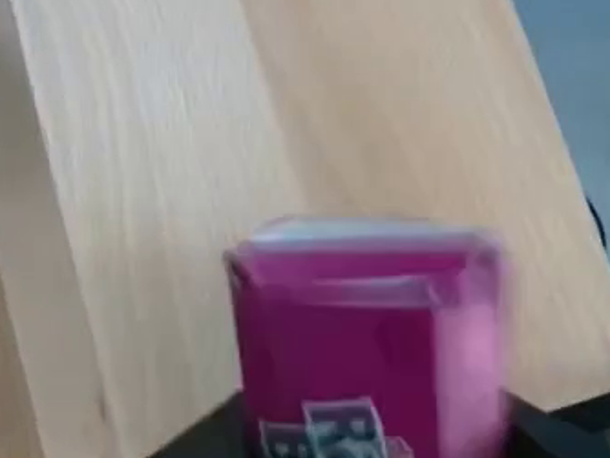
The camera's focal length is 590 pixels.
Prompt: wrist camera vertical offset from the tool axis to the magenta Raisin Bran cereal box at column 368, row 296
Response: up: 1.2 in

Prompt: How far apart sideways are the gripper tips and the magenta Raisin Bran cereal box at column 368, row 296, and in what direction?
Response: left: 0.2 in

